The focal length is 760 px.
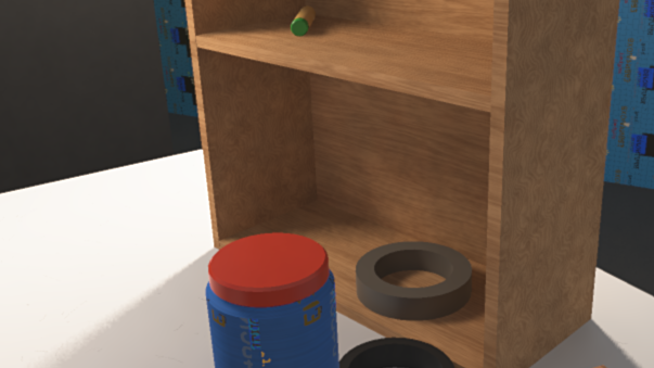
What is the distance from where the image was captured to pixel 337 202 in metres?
0.927

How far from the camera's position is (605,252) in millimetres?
2626

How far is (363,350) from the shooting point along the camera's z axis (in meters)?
0.633

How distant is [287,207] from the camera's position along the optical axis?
0.925 meters

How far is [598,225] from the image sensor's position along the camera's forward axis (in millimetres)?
662

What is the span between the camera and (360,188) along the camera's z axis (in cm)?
88.7

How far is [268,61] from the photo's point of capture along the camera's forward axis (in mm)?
698

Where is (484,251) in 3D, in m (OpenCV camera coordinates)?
(0.161, 0.069, 0.773)

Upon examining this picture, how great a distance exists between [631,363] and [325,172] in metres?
0.422

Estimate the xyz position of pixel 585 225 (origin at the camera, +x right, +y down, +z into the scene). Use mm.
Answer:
(220, 35, 644)

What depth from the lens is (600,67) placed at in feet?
1.951

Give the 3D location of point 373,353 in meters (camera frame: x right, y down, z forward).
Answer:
(0.039, 0.142, 0.639)

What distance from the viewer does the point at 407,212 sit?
841 millimetres
